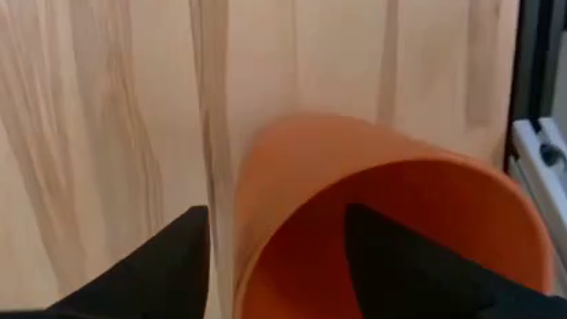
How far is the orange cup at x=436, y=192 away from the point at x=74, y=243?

The actual distance between the orange cup at x=436, y=192 and the point at x=74, y=243 is close to 5.9 inches.

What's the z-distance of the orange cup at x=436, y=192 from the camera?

In camera coordinates, the orange cup at x=436, y=192 has a depth of 5.5 inches.

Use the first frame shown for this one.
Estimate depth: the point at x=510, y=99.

The range from the camera to the point at x=510, y=99 is 8.1 inches.

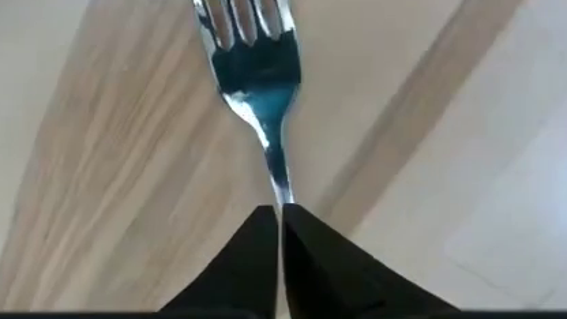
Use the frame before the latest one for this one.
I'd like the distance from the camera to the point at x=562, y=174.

The point at x=562, y=174 appears at a camera distance of 7.8 inches.

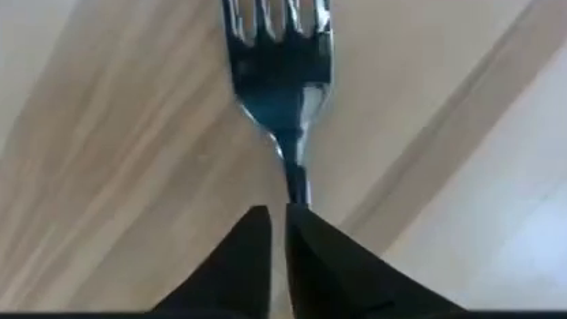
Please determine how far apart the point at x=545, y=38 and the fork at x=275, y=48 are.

The distance of the point at x=545, y=38 from the fork at x=275, y=48 is about 2.4 inches.

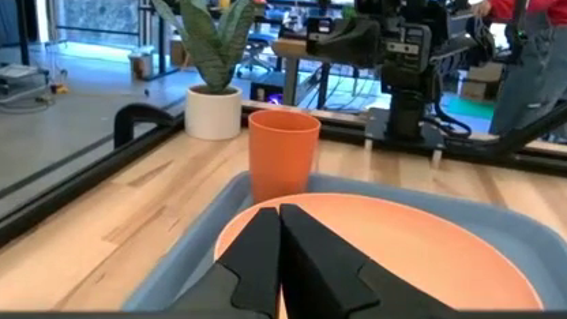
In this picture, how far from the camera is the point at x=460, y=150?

The depth of the point at x=460, y=150 is 28.8 inches.

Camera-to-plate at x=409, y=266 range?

As far as I can tell, the plate at x=409, y=266 is 16.8 inches from the camera.

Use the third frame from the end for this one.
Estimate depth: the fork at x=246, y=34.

From the lens, the fork at x=246, y=34 is about 4.5 inches away.

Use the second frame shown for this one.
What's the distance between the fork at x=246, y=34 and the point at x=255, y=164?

In the real scene, the fork at x=246, y=34 and the point at x=255, y=164 are separated by 1.5 inches, point to point.

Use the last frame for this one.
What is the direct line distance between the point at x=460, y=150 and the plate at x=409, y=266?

In the real scene, the point at x=460, y=150 and the plate at x=409, y=266 are separated by 14.4 inches, point to point.

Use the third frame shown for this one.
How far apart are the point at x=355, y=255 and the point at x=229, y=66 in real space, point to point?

In the real scene, the point at x=355, y=255 and the point at x=229, y=66 are separated by 2.0 inches, point to point.

